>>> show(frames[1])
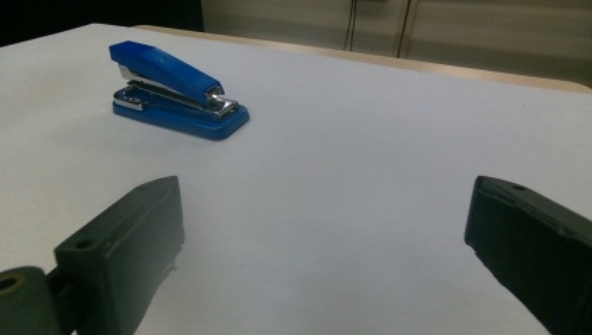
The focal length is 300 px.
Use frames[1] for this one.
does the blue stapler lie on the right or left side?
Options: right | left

left

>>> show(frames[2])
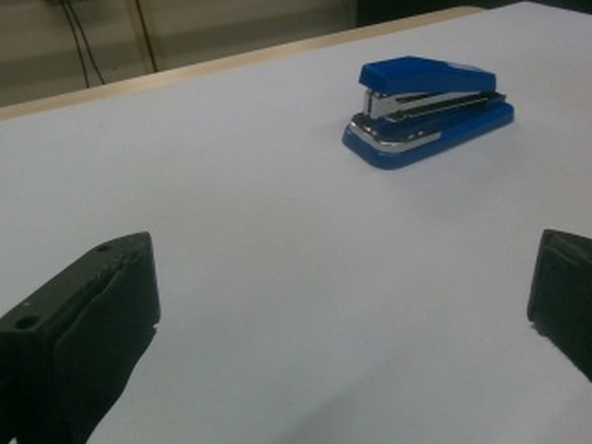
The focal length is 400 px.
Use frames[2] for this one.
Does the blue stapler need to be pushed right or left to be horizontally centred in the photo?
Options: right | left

left

